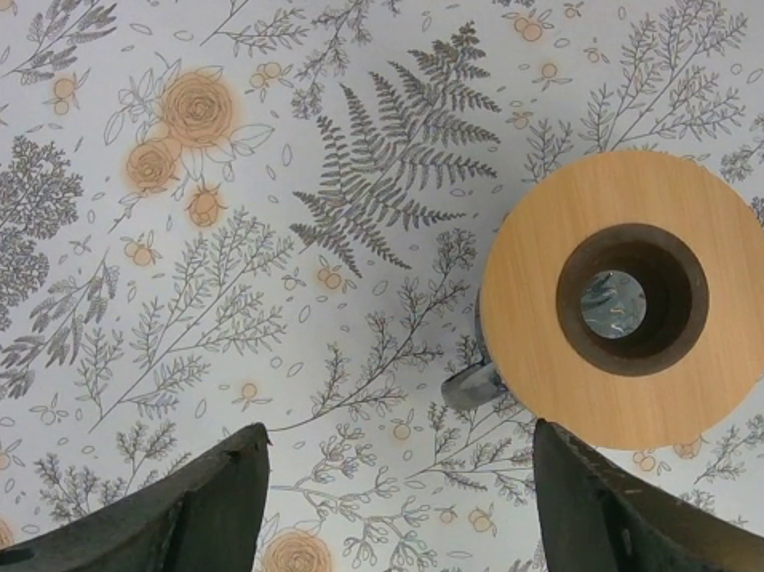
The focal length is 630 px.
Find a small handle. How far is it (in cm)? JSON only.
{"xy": [473, 385], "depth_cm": 30.0}
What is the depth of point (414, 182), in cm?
35.5
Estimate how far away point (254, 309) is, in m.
0.35
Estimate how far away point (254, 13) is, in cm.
35.5
